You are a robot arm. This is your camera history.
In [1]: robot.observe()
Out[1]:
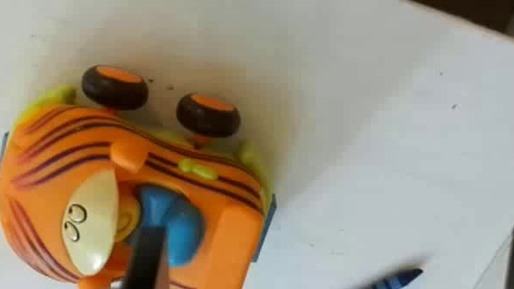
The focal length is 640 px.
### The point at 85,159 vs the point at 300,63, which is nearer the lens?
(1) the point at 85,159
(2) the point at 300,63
1

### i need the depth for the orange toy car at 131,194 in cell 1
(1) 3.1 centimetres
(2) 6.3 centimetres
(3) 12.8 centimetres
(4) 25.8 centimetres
4

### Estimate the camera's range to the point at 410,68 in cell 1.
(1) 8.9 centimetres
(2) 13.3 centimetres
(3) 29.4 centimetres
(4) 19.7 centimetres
3

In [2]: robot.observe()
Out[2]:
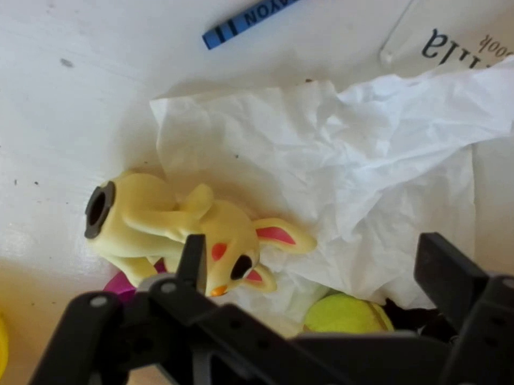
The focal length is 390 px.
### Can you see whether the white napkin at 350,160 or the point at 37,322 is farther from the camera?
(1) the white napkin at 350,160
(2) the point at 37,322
2

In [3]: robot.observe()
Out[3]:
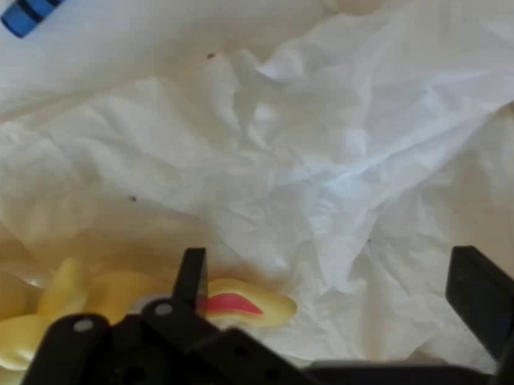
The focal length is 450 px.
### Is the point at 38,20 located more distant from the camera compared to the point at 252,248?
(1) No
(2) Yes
1

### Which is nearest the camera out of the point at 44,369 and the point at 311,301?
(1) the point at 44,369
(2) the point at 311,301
1

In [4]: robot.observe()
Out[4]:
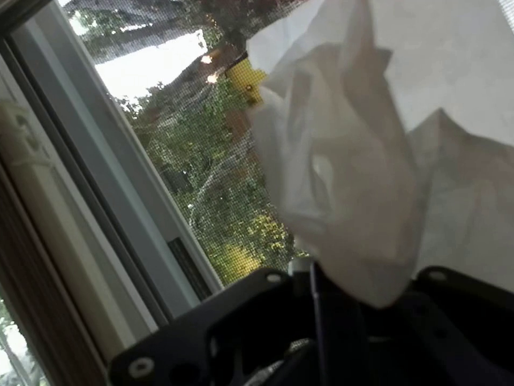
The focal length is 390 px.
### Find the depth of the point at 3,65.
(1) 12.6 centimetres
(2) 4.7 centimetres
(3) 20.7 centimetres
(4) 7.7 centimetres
3

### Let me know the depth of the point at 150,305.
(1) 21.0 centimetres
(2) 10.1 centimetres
1

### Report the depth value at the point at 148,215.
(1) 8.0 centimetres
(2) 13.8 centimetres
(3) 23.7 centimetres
3

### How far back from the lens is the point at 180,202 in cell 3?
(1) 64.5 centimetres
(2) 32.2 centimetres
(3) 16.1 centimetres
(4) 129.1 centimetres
3

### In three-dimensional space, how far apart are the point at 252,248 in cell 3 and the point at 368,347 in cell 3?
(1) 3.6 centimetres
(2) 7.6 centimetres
2

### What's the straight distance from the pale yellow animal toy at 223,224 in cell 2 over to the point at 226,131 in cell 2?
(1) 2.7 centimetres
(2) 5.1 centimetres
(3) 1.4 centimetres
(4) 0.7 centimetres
2

